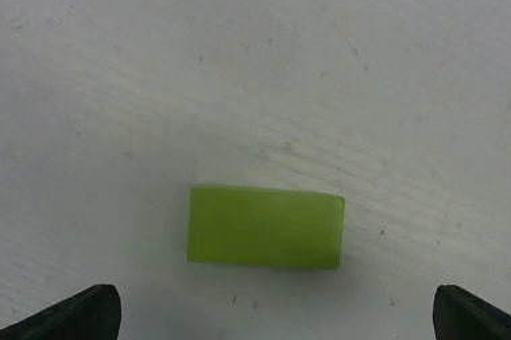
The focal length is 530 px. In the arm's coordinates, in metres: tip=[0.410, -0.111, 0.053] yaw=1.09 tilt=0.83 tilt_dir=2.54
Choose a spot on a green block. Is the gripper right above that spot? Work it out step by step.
Green block: at (251, 225)
Going straight down, the gripper lands at: (258, 299)
Offset right in the picture ≈ -0.003 m
Offset up in the picture ≈ 0.028 m
Picture right, in the arm's axes = (cos(yaw), sin(yaw)) = (cos(1.09), sin(1.09)) = (0.462, 0.887)
Picture up, in the arm's axes = (-sin(yaw), cos(yaw)) = (-0.887, 0.462)
Move = offset right * picture right + offset up * picture up = -0.003 * (0.462, 0.887) + 0.028 * (-0.887, 0.462) = (-0.026, 0.010) m
Goal = tip + move = (0.410, -0.111) + (-0.026, 0.010) = (0.384, -0.101) m
Length of the move = sqrt((-0.026)^2 + 0.010^2) = 0.028 m
Lined up (within 0.02 m)? 0.028 >= 0.02, so no
